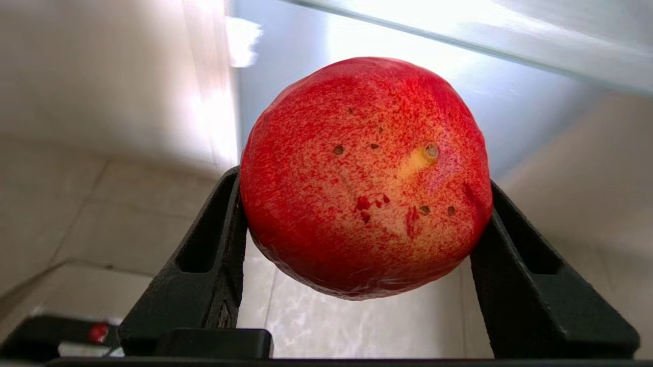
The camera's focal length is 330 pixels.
From the camera's viewpoint, is pixel <33, 94> closer in than pixel <293, 16>? Write 1 for yes and 0 for no. 0
Compute the depth of pixel <80, 148> in camera coordinates. Tell me briefly. Looks like 104.5 cm.
Give me the depth of pixel <528, 120>. Tell me briefly. Somewhere near 60.1 cm.
Compute the norm of the vector from pixel <33, 94> to pixel <49, 36>. Tell me briefly. It's about 26.0 cm.
How far from the camera would you say pixel <20, 50> is? Tell me briefly. Maybe 71.6 cm.
Please determine whether pixel <27, 248> is closer to the camera than pixel <49, 36>. Write 1 for yes and 0 for no. 0
